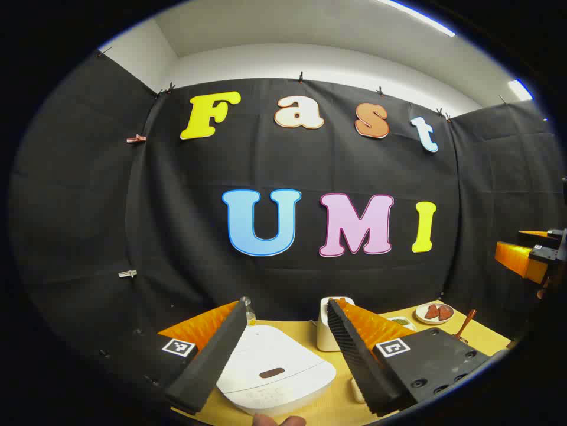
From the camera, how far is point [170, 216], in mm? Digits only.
754
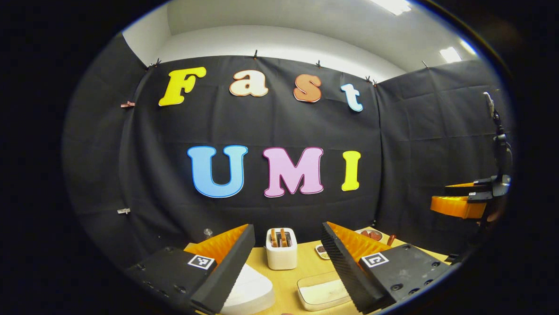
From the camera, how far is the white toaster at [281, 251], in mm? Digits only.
466
